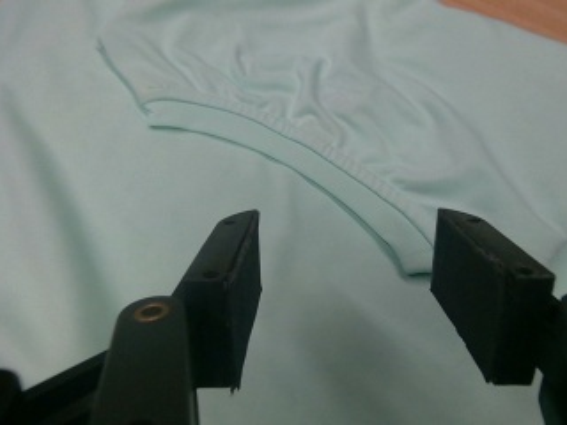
d(the T-shirt located at [335, 107], the surface at [369, 390])	11.5 cm.
the surface at [224, 101] vs the surface at [302, 204] closest	The surface at [302, 204].
depth order the surface at [520, 402] vs the T-shirt located at [335, 107] - farther	The T-shirt located at [335, 107].
distance from camera to the surface at [155, 271]	13.8 cm.
est. distance the surface at [158, 50] to the surface at [520, 402]	20.3 cm.
greater camera distance (the surface at [158, 50], the surface at [369, 390])	The surface at [158, 50].
